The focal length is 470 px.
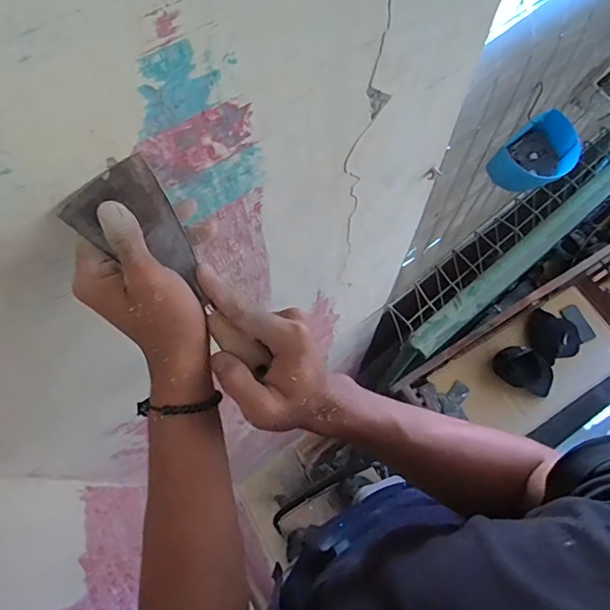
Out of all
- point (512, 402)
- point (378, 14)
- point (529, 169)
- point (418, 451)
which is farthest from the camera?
point (512, 402)

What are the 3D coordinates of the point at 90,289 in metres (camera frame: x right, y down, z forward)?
(-0.149, -0.012, 0.336)

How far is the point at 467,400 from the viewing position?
201.8 cm

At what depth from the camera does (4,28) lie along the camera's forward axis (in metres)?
0.23

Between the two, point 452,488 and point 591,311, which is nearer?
point 452,488

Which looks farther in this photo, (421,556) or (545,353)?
(545,353)

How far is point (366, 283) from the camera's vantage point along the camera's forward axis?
989 mm

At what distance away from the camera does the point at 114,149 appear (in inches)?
12.81

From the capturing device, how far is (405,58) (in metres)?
0.42

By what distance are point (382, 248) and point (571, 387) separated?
157.4 centimetres

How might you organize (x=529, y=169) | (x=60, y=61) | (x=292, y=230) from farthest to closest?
(x=529, y=169), (x=292, y=230), (x=60, y=61)

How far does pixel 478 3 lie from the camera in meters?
0.42

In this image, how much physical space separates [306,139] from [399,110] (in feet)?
0.41

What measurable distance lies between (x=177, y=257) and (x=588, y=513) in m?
0.32

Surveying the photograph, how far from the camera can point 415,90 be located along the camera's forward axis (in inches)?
18.98

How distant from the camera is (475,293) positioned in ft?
4.21

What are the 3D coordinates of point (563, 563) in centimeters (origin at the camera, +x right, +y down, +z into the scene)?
(14.0, 13.8, 26.0)

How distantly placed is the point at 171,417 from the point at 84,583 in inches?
20.41

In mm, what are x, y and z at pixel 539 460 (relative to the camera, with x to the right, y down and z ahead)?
(225, 147, 453)

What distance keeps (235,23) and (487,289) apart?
1140mm

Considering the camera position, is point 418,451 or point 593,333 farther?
point 593,333

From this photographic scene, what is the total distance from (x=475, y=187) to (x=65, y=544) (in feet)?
3.63

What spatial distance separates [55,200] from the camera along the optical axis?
1.094 feet
